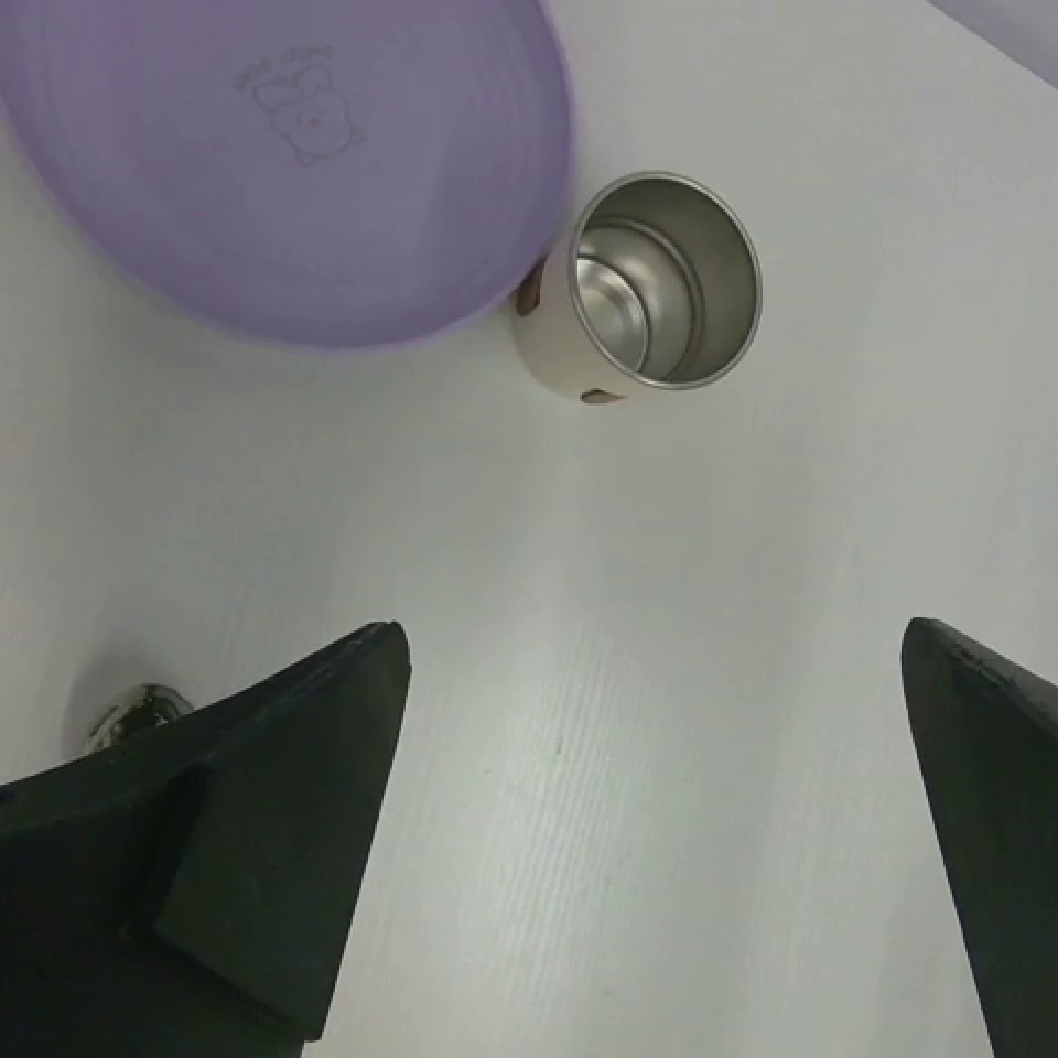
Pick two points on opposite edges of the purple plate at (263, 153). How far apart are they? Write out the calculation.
Actual size ≈ 18.7 cm
Edges: (38, 174), (571, 174)
Apparent size = 571 - 38 = 533 px
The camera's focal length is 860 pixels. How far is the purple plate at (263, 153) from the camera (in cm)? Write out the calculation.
Distance from the camera = focal length × actual size / apparent size = 860 × 18.7 / 533 = 30.2 cm
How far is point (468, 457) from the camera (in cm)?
35.6
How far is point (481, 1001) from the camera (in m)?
0.356
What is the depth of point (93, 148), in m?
0.296
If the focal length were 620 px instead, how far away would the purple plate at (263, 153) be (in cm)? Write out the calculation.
Distance from the camera = focal length × actual size / apparent size = 620 × 18.7 / 533 = 21.8 cm
